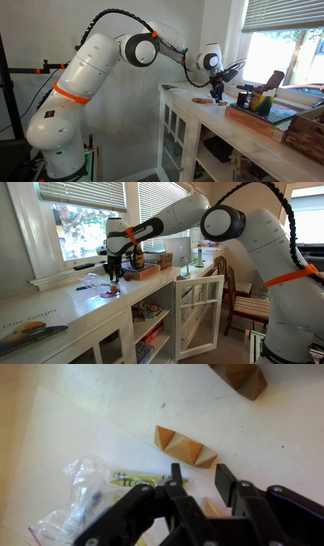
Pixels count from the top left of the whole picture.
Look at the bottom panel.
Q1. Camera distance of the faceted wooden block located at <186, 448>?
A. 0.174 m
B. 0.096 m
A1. A. 0.174 m

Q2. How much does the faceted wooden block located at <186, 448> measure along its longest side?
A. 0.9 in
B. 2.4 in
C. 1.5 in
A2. B. 2.4 in

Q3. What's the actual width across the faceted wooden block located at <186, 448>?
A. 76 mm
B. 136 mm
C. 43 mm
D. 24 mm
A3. D. 24 mm

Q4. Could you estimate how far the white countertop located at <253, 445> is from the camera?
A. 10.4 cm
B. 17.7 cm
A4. B. 17.7 cm

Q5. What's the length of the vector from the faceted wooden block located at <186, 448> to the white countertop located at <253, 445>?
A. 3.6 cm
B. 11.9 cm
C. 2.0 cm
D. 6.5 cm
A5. D. 6.5 cm

